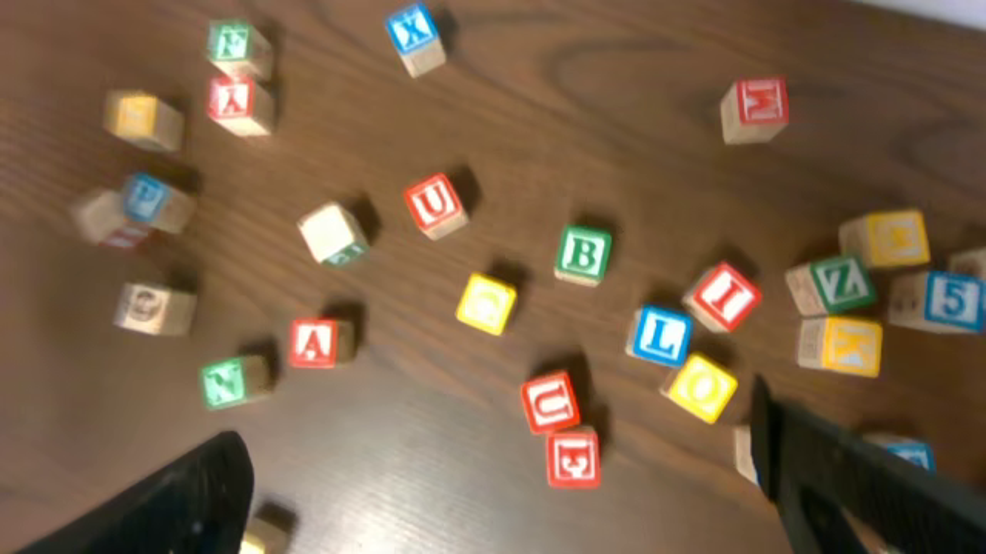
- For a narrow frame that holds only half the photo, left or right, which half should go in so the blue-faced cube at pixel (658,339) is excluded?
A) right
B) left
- B)
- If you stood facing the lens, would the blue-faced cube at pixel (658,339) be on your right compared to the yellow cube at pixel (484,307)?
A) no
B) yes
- A)
